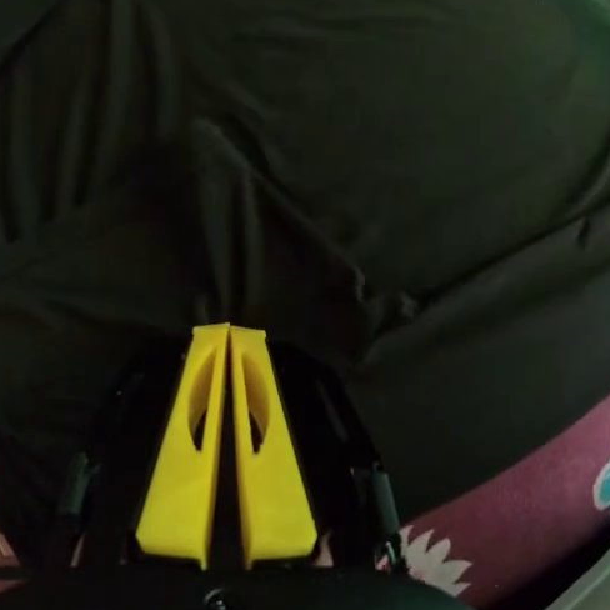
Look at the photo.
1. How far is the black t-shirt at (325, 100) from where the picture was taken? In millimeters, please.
201
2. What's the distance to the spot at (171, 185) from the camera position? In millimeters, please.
193
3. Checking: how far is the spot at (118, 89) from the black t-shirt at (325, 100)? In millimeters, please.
138
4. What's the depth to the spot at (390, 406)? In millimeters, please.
217
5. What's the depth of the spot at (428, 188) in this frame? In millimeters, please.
213
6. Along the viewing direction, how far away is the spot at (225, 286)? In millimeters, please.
198
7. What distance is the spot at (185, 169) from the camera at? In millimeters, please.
193
